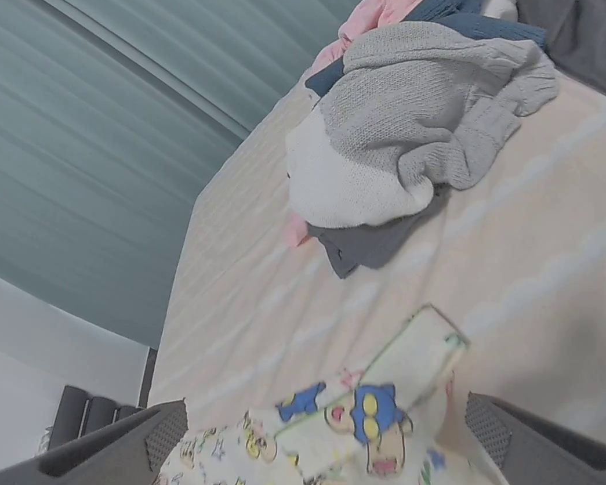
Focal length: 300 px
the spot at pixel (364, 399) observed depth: 0.18m
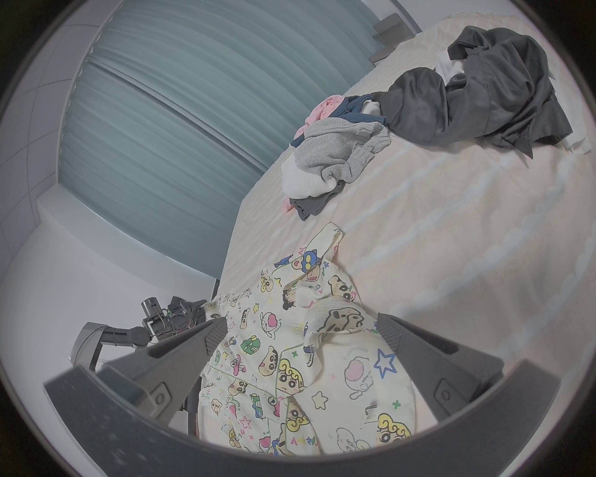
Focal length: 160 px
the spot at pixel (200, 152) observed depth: 1.13m
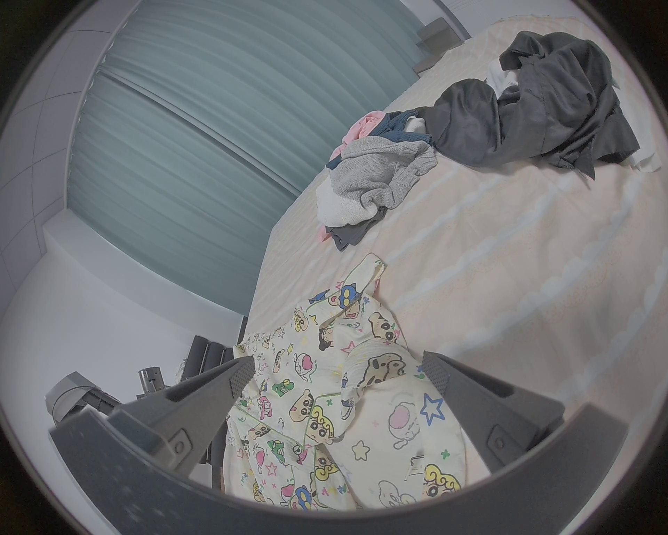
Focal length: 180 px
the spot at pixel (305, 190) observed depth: 1.06m
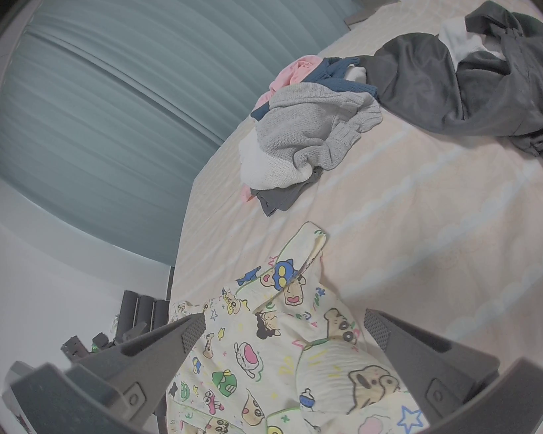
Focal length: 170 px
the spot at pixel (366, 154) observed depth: 0.22m
